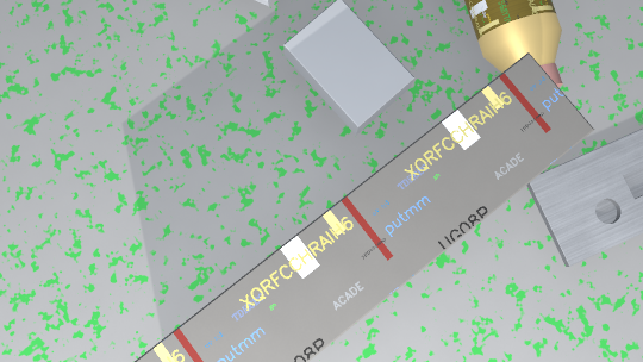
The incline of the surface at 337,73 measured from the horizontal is 0°.
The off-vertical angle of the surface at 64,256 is 90°.
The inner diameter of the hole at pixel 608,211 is 16 mm.
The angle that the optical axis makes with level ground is 84°.
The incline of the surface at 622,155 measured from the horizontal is 0°.
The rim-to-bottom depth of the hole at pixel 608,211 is 7 mm.
